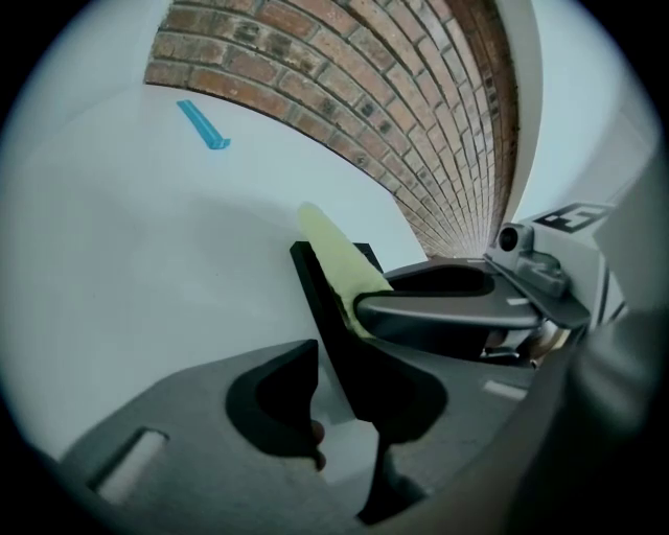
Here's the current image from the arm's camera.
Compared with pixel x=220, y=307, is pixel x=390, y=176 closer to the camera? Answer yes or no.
No.

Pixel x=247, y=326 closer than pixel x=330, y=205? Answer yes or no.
Yes.

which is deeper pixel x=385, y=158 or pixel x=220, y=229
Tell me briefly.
pixel x=385, y=158

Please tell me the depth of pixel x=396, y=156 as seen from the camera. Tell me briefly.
It's about 44.8 centimetres away.

